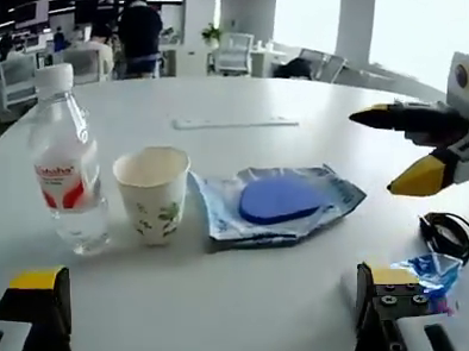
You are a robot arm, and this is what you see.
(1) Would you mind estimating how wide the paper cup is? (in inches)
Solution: 2.3 inches
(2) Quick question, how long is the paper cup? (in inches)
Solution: 3.5 inches
